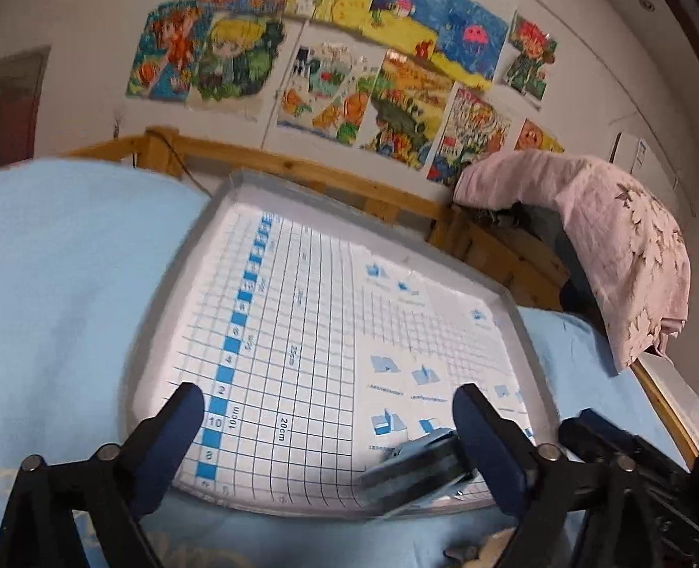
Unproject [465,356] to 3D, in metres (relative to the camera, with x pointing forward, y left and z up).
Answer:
(0.291, -0.115, -0.069)

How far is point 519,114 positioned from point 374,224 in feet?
3.600

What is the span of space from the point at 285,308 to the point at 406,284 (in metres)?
0.146

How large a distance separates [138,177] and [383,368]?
0.287 metres

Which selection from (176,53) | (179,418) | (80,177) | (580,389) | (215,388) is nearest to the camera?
(179,418)

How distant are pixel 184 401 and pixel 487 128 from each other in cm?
123.4

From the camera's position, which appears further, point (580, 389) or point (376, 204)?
point (376, 204)

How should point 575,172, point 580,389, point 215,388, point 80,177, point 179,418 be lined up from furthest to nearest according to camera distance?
point 575,172
point 580,389
point 80,177
point 215,388
point 179,418

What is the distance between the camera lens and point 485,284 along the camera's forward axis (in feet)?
1.239

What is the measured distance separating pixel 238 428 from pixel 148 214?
174 mm

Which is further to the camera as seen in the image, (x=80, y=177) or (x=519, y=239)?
(x=519, y=239)

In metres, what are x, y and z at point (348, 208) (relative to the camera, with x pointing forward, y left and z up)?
(0.310, 0.000, 0.075)

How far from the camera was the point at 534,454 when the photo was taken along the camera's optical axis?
0.218ft

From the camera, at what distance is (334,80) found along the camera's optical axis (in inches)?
33.75

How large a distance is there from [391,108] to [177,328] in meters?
1.003

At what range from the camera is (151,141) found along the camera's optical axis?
0.755 m

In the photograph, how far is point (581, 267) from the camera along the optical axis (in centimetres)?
52.0

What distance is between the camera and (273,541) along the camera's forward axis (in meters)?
0.115

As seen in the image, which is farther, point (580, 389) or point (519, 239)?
point (519, 239)

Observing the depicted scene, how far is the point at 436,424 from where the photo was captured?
21.7cm

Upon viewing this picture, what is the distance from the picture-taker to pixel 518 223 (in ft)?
2.744

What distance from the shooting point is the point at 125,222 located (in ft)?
0.615

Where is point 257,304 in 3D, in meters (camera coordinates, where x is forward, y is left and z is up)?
(0.209, 0.063, -0.014)
